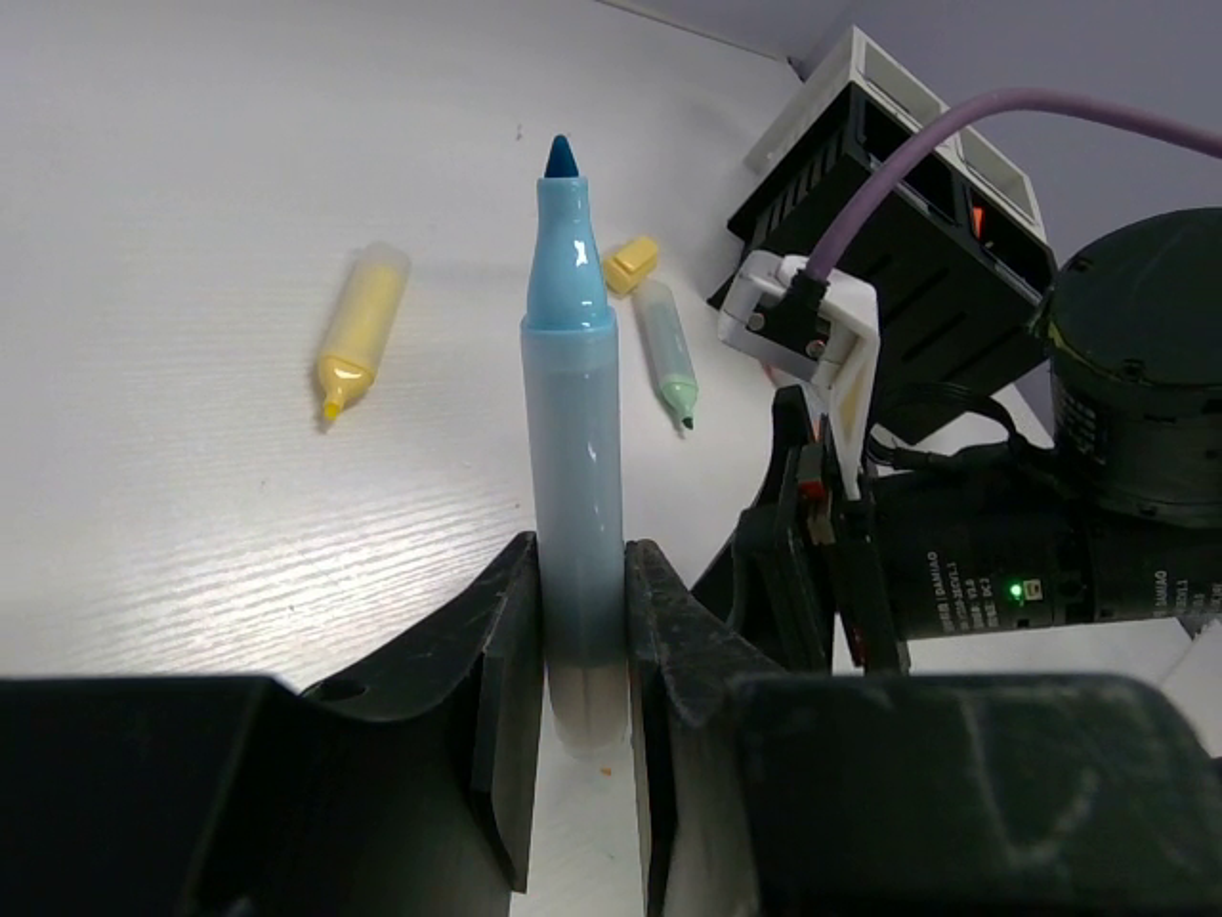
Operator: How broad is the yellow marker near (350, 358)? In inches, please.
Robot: 0.9 inches
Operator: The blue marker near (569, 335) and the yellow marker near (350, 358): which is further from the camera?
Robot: the yellow marker
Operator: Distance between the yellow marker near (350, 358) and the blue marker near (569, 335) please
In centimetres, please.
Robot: 22.9 centimetres
